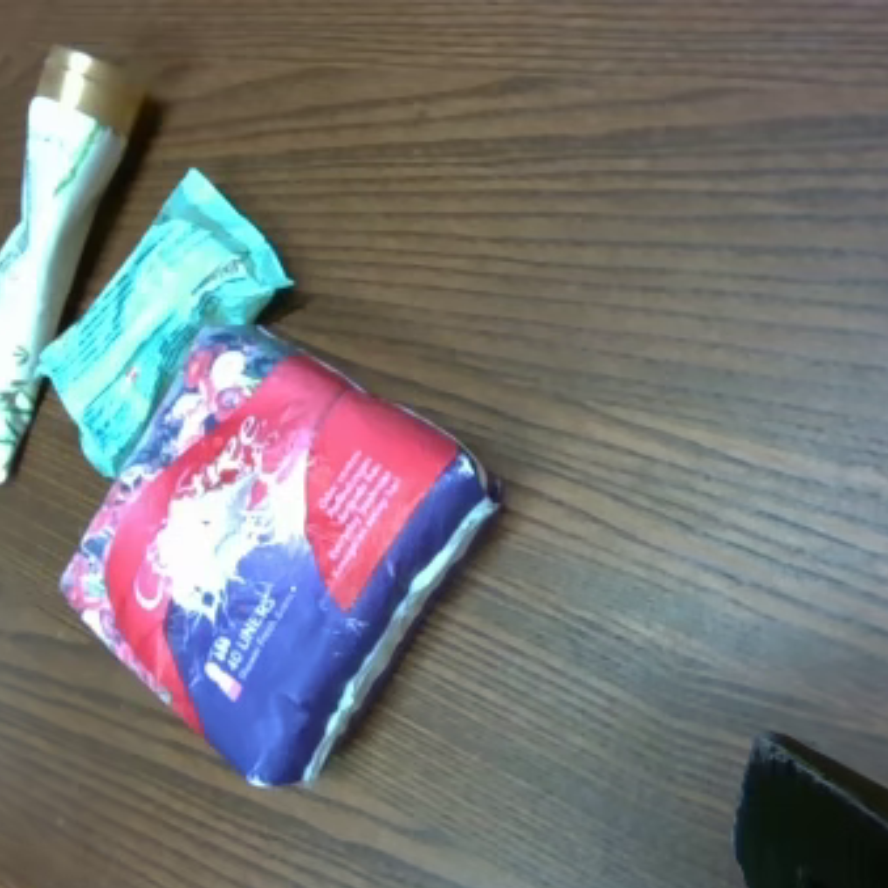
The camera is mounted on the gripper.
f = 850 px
Q1. Would rotating the camera to the left push the purple package near x=297, y=509 further from the centre of view?
A1. no

Q2. For someone facing the lens head-on, which arm, right or left, would have to reach across their body to touch the purple package near x=297, y=509?
A2. left

